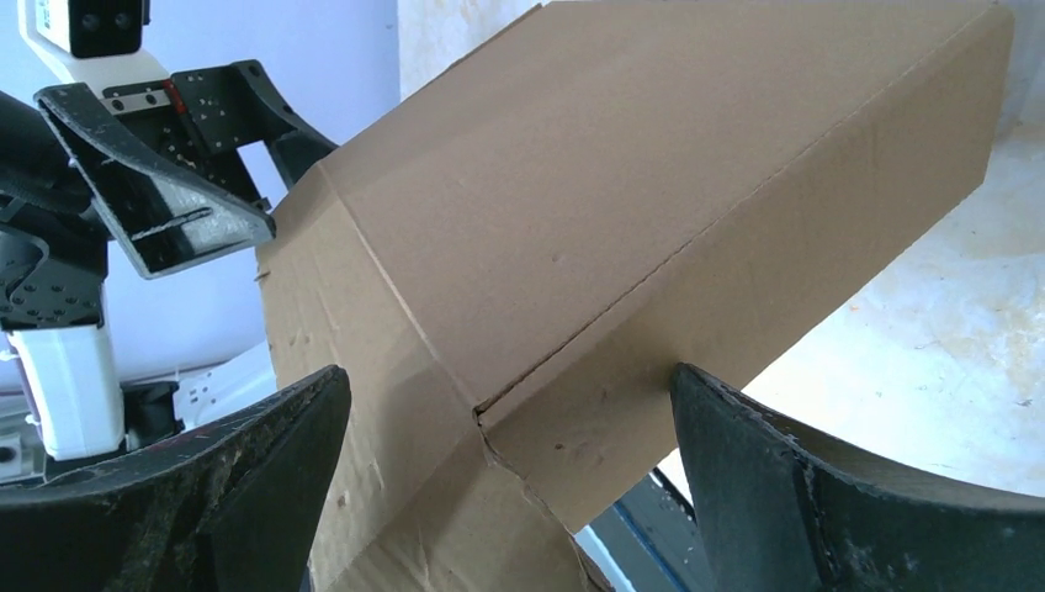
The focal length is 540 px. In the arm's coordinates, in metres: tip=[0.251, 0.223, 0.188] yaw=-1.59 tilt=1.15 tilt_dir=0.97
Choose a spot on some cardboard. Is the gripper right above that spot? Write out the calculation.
Cardboard: at (632, 196)
Spot straight below the gripper: (508, 373)
Offset right in the picture: about 0.006 m
Offset up in the picture: about 0.047 m
Picture right, in the arm's axes = (cos(yaw), sin(yaw)) = (cos(-1.59), sin(-1.59)) = (-0.019, -1.000)
Picture up, in the arm's axes = (-sin(yaw), cos(yaw)) = (1.000, -0.019)
Move = offset right * picture right + offset up * picture up = 0.006 * (-0.019, -1.000) + 0.047 * (1.000, -0.019) = (0.047, -0.007) m
New position = tip + move = (0.251, 0.223) + (0.047, -0.007) = (0.298, 0.216) m
Length of the move = sqrt(0.047^2 + (-0.007)^2) = 0.048 m
Lined up (within 0.02 m)? 0.048 >= 0.02, so no
